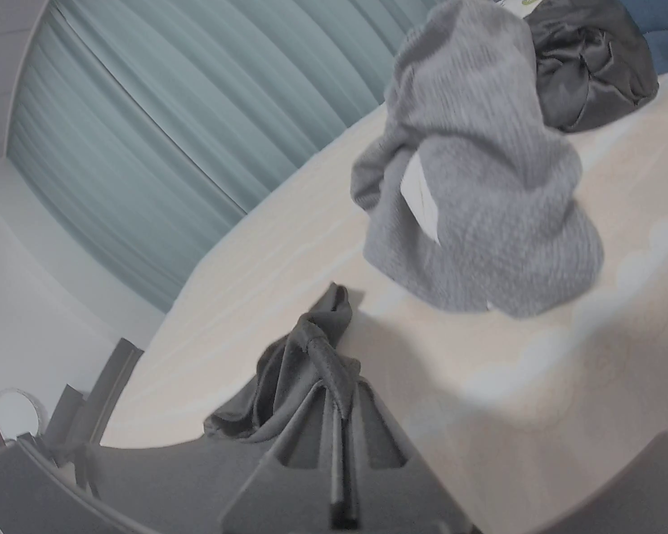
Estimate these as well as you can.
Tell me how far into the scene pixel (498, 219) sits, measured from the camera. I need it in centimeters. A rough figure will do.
7

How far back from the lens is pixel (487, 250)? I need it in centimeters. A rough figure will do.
8

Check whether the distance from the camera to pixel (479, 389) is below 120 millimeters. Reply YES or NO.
YES

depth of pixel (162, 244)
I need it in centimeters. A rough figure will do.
154

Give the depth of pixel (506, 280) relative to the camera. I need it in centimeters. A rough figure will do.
8

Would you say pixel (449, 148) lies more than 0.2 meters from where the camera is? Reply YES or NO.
NO

